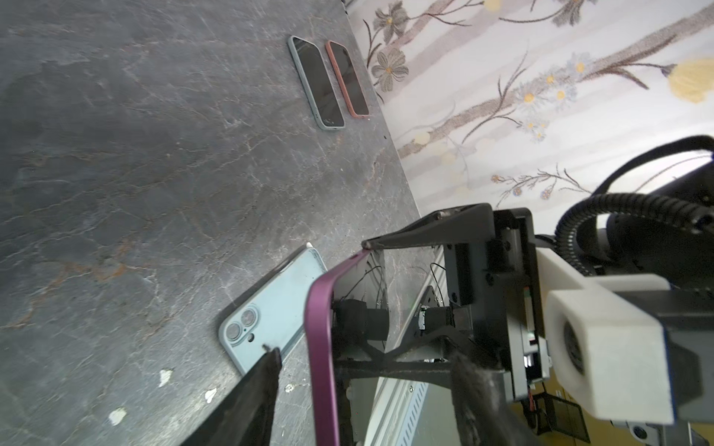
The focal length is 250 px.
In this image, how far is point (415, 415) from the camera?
1.462 feet

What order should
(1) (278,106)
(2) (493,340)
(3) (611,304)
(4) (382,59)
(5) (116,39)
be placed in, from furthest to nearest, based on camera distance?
(4) (382,59) → (1) (278,106) → (5) (116,39) → (2) (493,340) → (3) (611,304)

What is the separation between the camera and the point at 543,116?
595mm

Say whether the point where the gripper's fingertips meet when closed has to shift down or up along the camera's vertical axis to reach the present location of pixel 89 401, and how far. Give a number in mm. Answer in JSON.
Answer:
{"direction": "down", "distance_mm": 60}

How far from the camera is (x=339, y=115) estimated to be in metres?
0.477

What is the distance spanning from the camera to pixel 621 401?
7.8 cm

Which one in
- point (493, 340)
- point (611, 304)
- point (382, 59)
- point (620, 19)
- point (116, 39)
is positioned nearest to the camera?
point (611, 304)

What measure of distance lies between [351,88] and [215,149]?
361mm

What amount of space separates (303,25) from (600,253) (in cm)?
54.8

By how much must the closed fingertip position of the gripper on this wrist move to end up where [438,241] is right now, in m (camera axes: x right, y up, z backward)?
(0.046, 0.038, -0.061)

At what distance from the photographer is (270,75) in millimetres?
368

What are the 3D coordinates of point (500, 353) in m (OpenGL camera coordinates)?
(0.084, -0.078, -0.156)

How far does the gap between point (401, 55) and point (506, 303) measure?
0.720m

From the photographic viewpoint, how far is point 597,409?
8.1 cm

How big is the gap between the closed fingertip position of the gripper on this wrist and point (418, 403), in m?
0.470

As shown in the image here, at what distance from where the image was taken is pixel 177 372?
0.202 metres

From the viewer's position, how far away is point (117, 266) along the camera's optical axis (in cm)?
18.9

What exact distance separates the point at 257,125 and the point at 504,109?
0.592 meters

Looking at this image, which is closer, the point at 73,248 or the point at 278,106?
the point at 73,248

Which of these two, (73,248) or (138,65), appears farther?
(138,65)

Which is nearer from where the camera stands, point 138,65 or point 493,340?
point 493,340

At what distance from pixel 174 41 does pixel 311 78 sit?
0.676ft

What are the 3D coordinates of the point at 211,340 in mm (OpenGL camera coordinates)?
(-140, -103, -227)

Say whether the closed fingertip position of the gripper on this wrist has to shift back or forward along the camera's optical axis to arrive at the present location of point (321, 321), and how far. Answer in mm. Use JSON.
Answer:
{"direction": "back", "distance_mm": 22}

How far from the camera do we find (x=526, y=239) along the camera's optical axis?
6.15 inches

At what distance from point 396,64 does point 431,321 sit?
638 millimetres

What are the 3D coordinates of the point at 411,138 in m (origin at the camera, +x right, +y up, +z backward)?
(0.137, 0.229, -0.753)
